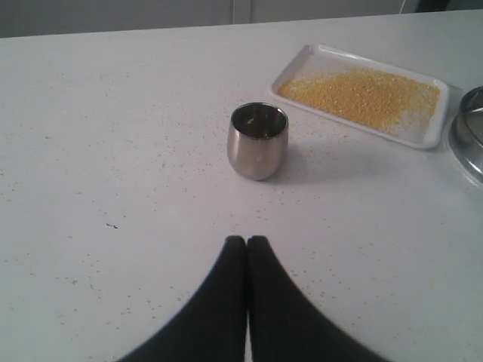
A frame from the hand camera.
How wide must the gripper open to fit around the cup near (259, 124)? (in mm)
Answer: I'd estimate 70 mm.
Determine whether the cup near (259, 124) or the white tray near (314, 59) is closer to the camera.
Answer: The cup is closer.
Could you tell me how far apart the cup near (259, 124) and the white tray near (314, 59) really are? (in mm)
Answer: Roughly 282 mm in a straight line.
